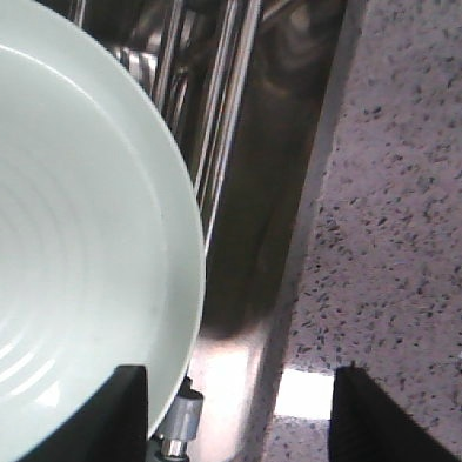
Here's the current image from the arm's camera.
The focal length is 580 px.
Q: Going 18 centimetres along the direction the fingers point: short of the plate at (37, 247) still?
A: no
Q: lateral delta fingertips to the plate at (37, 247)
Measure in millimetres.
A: 71 millimetres to the left
